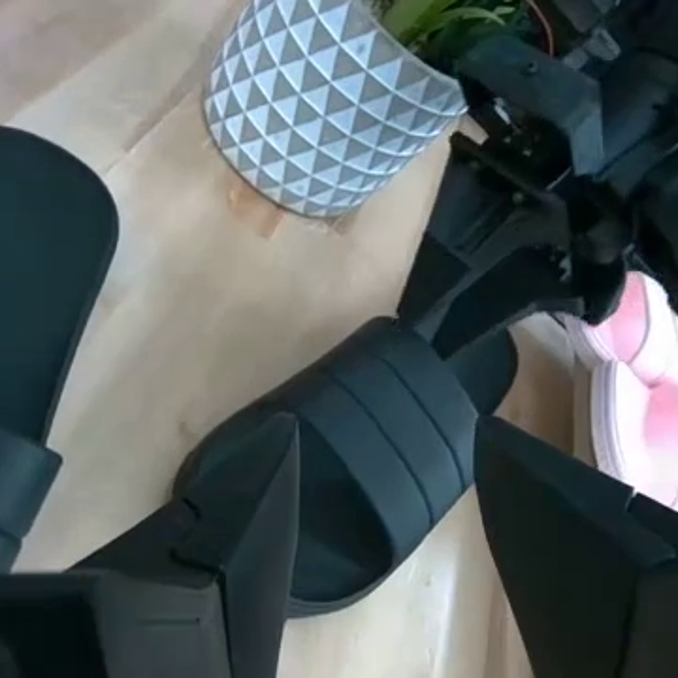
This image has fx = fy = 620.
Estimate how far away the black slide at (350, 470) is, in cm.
26.4
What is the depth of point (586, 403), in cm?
41.0
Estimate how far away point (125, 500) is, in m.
0.243
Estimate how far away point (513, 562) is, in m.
0.091
